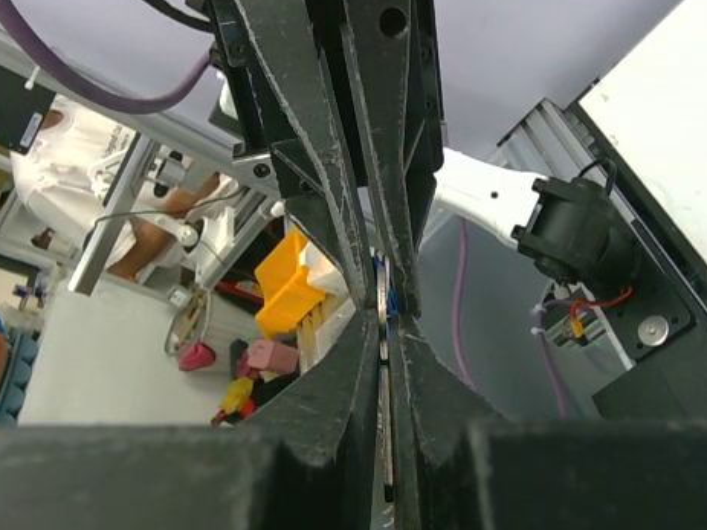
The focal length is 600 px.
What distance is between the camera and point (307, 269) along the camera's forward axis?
99.3 centimetres

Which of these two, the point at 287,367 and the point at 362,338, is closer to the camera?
the point at 362,338

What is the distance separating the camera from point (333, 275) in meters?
0.957

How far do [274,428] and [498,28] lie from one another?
2.405ft

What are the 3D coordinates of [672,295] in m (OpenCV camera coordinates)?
(0.297, 0.029, 0.539)

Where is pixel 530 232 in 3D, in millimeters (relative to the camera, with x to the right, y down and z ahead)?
(155, -28, 517)

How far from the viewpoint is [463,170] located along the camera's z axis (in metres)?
0.551

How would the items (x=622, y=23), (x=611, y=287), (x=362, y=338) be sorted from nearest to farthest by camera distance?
1. (x=362, y=338)
2. (x=611, y=287)
3. (x=622, y=23)

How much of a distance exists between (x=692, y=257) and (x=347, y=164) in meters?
0.497

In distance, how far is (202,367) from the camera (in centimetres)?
276.5

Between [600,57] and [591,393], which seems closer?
[591,393]

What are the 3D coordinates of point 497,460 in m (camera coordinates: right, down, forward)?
(0.009, 0.012, 0.036)

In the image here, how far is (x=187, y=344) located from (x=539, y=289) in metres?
2.296

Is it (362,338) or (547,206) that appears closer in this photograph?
(362,338)

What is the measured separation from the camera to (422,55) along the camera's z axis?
0.194 m

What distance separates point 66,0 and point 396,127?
1.981 feet

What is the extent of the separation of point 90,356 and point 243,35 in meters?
2.638

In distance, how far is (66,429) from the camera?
0.112 feet

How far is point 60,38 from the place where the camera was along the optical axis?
2.135 ft

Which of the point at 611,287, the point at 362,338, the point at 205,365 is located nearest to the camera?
the point at 362,338

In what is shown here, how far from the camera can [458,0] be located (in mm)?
685

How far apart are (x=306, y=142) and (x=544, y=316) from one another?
0.546 metres

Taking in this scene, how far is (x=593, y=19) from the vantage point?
28.32 inches
